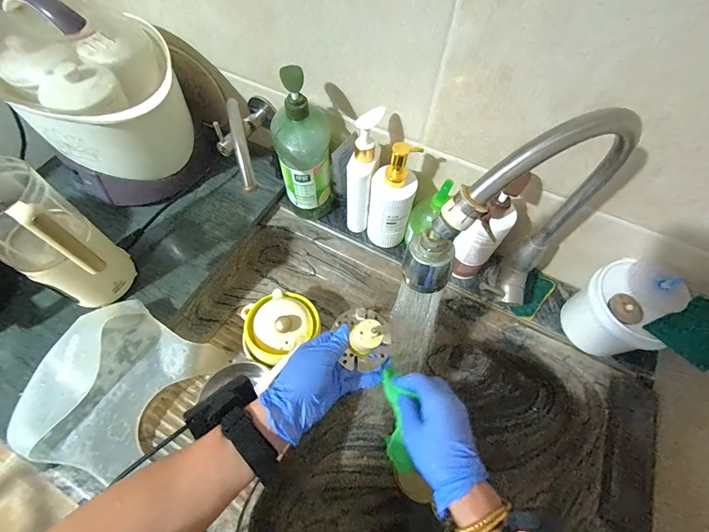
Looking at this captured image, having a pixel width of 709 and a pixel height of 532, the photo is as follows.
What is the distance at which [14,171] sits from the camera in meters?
0.439

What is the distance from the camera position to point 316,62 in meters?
0.522

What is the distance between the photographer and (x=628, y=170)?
1.396 ft

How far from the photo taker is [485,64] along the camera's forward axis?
41.1 centimetres

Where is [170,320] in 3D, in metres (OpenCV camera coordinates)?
(-0.318, 0.093, 0.582)

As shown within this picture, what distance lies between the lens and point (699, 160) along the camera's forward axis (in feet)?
1.271

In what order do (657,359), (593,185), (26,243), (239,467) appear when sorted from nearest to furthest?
1. (239,467)
2. (593,185)
3. (26,243)
4. (657,359)

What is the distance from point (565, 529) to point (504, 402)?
0.764 ft

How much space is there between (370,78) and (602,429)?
0.647 meters

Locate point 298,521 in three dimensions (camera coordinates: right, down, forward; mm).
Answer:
(-99, 446, 590)

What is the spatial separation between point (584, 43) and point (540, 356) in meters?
0.460

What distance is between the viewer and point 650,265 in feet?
1.592

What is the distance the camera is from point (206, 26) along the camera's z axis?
0.583 metres

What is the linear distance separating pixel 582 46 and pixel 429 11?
0.557 feet

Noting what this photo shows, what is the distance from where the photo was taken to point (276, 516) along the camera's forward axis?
577 mm

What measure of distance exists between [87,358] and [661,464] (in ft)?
2.683

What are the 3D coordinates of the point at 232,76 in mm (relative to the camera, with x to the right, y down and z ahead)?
(-228, -356, 635)

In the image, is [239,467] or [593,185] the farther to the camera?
[593,185]

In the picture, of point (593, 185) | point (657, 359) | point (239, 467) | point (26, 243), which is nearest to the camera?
point (239, 467)

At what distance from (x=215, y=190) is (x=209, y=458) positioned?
0.548m

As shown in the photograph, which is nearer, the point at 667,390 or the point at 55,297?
the point at 667,390

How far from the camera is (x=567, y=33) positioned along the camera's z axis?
0.349 m
